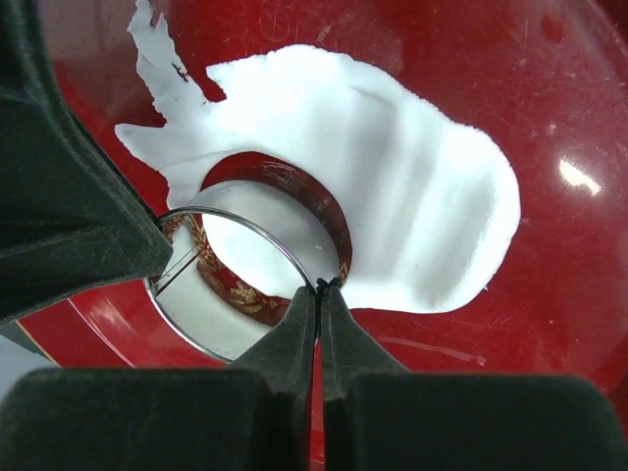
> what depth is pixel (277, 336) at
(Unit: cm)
approximately 9.7 centimeters
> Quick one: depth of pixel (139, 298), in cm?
approximately 22.7 centimeters
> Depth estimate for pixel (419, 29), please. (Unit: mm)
approximately 113 millimeters
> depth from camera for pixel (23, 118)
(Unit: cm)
approximately 8.3 centimeters
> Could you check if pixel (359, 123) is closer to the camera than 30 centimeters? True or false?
true
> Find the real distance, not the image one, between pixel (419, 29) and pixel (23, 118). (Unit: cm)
approximately 9.6 centimeters
